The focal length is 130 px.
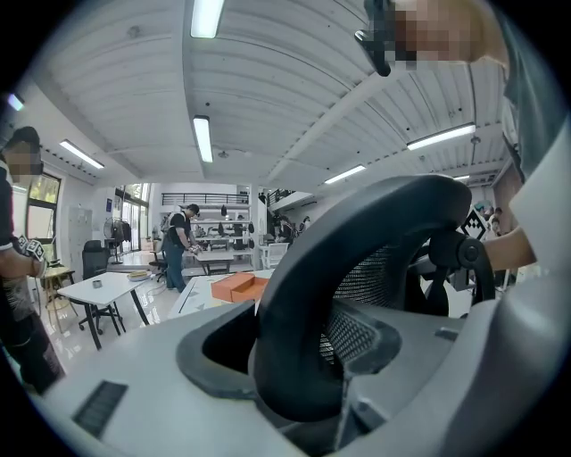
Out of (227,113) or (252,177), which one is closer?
(227,113)

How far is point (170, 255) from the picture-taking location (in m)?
2.03

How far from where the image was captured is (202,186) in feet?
17.41

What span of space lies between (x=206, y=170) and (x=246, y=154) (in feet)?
5.66

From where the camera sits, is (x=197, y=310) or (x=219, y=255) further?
(x=219, y=255)

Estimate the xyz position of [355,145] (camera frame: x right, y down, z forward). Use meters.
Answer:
(1.393, -1.708, 2.303)

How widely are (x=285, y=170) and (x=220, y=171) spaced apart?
1.85 m

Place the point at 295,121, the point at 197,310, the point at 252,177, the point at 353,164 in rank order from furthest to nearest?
the point at 252,177 → the point at 353,164 → the point at 295,121 → the point at 197,310

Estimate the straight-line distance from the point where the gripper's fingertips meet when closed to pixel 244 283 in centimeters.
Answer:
72.7

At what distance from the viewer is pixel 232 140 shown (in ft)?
7.22

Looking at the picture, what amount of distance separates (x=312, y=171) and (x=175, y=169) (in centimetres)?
382.3

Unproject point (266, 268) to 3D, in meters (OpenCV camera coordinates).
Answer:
(-0.498, 0.951, 3.159)

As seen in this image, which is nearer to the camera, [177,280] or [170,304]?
[170,304]

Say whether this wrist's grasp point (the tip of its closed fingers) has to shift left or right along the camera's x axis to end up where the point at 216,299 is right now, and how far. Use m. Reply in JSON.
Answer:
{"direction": "left", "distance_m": 0.384}

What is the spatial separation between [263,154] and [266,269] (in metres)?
2.66

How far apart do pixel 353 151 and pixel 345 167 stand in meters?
0.78

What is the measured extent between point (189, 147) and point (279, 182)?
2.71 m

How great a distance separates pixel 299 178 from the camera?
4115mm

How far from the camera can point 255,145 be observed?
241.9 cm

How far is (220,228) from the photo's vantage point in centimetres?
306.4

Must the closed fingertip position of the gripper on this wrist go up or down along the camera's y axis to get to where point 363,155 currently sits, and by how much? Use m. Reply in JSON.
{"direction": "up", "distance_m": 1.757}

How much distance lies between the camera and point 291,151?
2587 mm

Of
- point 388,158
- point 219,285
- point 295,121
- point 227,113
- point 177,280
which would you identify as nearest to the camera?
point 219,285

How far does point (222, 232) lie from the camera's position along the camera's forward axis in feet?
10.25

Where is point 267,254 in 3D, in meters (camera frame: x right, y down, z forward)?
(-0.477, 0.628, 3.199)

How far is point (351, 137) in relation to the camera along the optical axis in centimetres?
208.5

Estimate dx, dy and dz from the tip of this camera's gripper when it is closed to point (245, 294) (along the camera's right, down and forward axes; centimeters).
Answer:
(-20.1, 25.7, 47.0)
